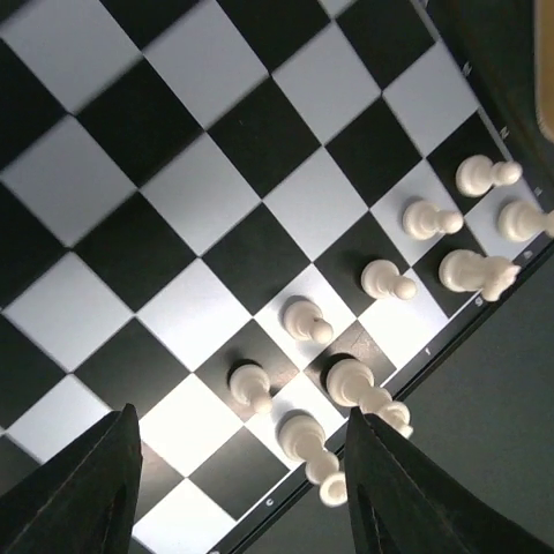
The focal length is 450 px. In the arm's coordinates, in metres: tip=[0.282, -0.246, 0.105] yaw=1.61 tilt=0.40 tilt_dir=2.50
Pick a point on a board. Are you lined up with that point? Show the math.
Board: pixel (113, 184)
Where the gripper would land: (192, 339)
Gap right in the image: about -0.027 m
Gap up in the image: about 0.057 m
Image right, in the arm's axes = (cos(yaw), sin(yaw)) = (cos(1.61), sin(1.61)) = (-0.039, 0.999)
Image up, in the arm's axes = (-sin(yaw), cos(yaw)) = (-0.999, -0.039)
Move = gap right * image right + gap up * image up = -0.027 * (-0.039, 0.999) + 0.057 * (-0.999, -0.039) = (-0.056, -0.029) m
New position = tip + move = (0.282, -0.246) + (-0.056, -0.029) = (0.226, -0.275) m
Length of the move = sqrt((-0.056)^2 + (-0.029)^2) = 0.063 m
Lined up (within 0.02 m)? 0.063 >= 0.02, so no
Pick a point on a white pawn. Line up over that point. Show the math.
White pawn: pixel (477, 173)
Where the gripper would land: (192, 339)
Gap right in the image: about 0.114 m
Gap up in the image: about 0.064 m
Image right, in the arm's axes = (cos(yaw), sin(yaw)) = (cos(1.61), sin(1.61)) = (-0.039, 0.999)
Image up, in the arm's axes = (-sin(yaw), cos(yaw)) = (-0.999, -0.039)
Move = gap right * image right + gap up * image up = 0.114 * (-0.039, 0.999) + 0.064 * (-0.999, -0.039) = (-0.068, 0.111) m
New position = tip + move = (0.282, -0.246) + (-0.068, 0.111) = (0.214, -0.135) m
Length of the move = sqrt((-0.068)^2 + 0.111^2) = 0.130 m
Lined up to begin with (within 0.02 m)? 0.130 >= 0.02, so no
